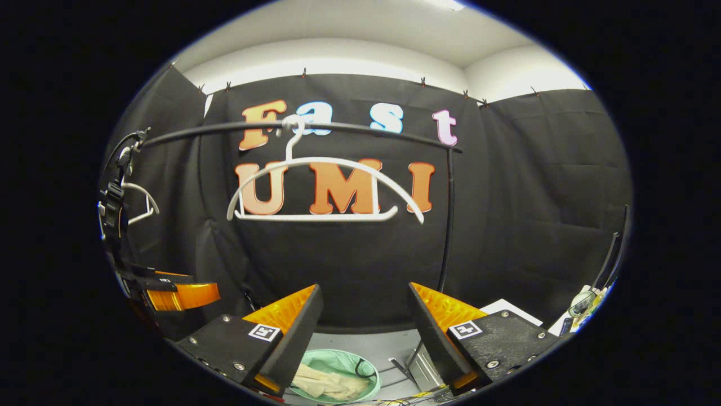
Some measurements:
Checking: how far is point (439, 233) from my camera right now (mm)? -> It's 1008 mm away.
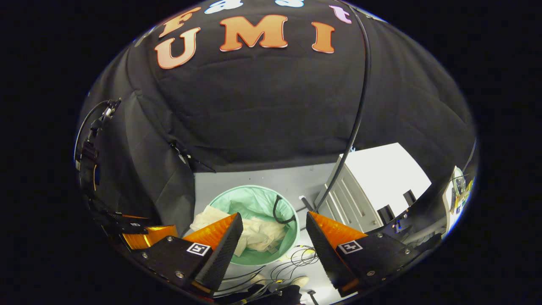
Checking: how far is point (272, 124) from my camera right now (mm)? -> It's 864 mm away.
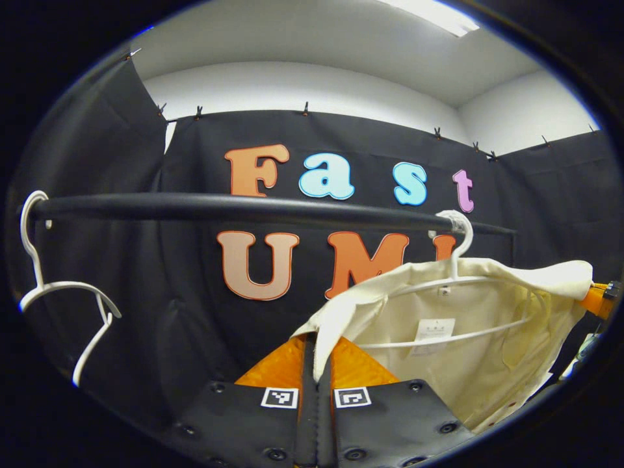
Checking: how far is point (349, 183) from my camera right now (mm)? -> It's 825 mm away.
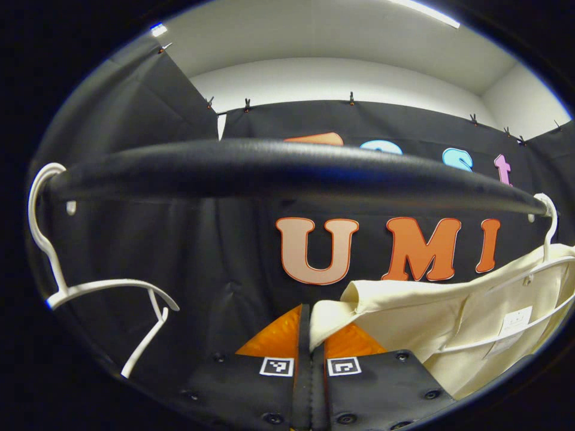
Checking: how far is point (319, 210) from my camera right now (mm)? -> It's 715 mm away.
